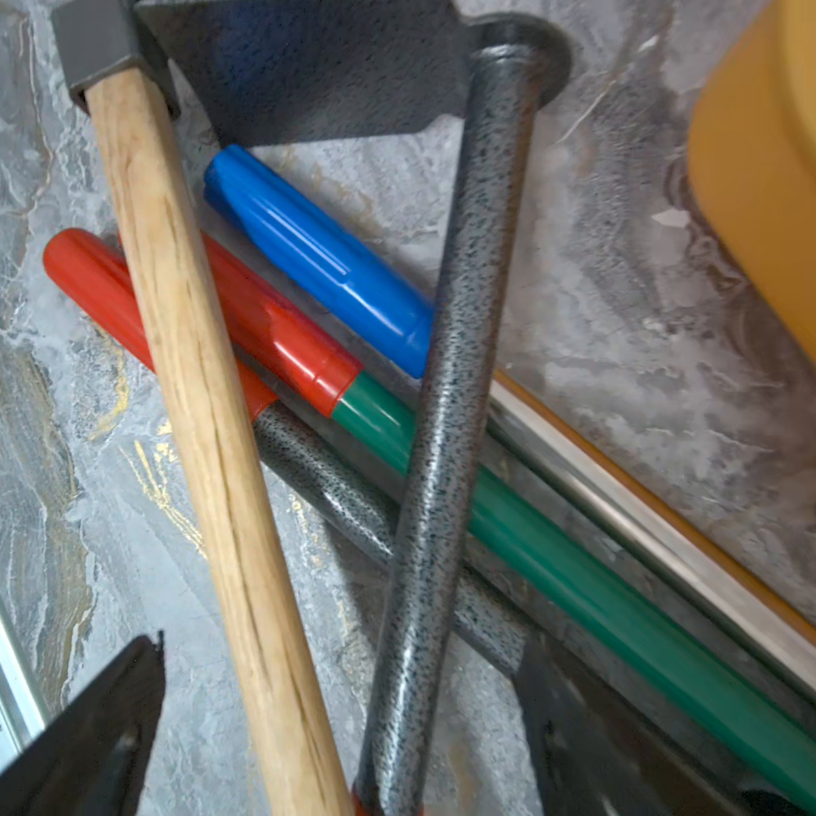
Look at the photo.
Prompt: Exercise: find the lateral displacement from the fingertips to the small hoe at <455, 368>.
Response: Right 3.3 cm

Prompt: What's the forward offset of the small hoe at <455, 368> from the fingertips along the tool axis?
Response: 6.8 cm

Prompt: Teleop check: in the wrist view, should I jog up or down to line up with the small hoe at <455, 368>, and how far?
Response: Up 3.4 cm

